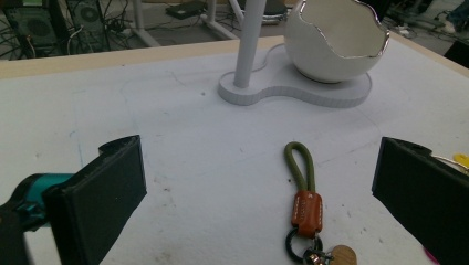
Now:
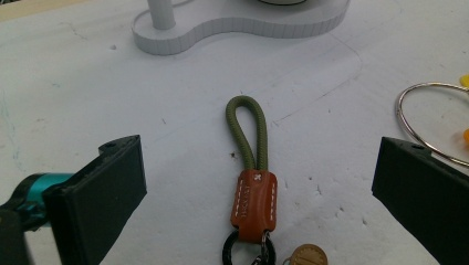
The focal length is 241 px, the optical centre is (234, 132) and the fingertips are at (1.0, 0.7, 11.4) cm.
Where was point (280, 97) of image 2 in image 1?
[321, 147]
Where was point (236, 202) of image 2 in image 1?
[294, 210]
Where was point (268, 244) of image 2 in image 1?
[318, 239]
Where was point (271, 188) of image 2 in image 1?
[319, 204]
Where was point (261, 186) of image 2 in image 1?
[313, 201]
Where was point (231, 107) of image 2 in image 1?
[289, 148]
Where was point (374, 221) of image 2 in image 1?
[388, 241]
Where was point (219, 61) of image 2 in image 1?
[277, 115]
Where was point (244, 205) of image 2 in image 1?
[302, 212]
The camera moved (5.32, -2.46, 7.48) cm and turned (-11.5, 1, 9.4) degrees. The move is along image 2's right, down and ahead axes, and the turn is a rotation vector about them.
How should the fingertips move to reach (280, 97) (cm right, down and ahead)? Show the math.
Match in image 1: (321, 147)
Lens distortion: small
Without the rotation = (321, 147) rotated by (11.5, -1, -9.4) degrees = (315, 84)
Shift in x = 315 - 280 = 35 px
Pixels from centre = 315 - 234 = 81 px
Depth = (focal length * move right - pixels from centre * move ahead) / shift = (241 * 5.32 - 81 * 7.48) / 35 = (1282.12 - 605.88) / 35 = 676.24 / 35 = 19.3 cm
Right of the camera = (x - centre x) * depth / focal length = (280 - 234) * 19.3 / 241 = 3.7 cm
Down from the camera = (y - centre y) * depth / focal length = (97 - 132) * 19.3 / 241 = -2.8 cm
Offset = (right, down, depth) - fingertips = (3.7, -2.8, 19.3) - (1.0, 0.7, 11.4) = (2.7, -3.5, 7.9) cm
Between the fingers? no
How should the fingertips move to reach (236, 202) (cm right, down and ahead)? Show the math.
Match in image 1: (294, 210)
Lens distortion: small
Without the rotation = (294, 210) rotated by (11.5, -1, -9.4) degrees = (295, 149)
Shift in x = 295 - 236 = 59 px
Pixels from centre = 295 - 234 = 61 px
Depth = (focal length * move right - pixels from centre * move ahead) / shift = (241 * 5.32 - 61 * 7.48) / 59 = (1282.12 - 456.28) / 59 = 825.84 / 59 = 14.0 cm
Right of the camera = (x - centre x) * depth / focal length = (236 - 234) * 14.0 / 241 = 0.1 cm
Down from the camera = (y - centre y) * depth / focal length = (202 - 132) * 14.0 / 241 = 4.1 cm
Offset = (right, down, depth) - fingertips = (0.1, 4.1, 14.0) - (1.0, 0.7, 11.4) = (-0.9, 3.4, 2.6) cm
Between the fingers? no
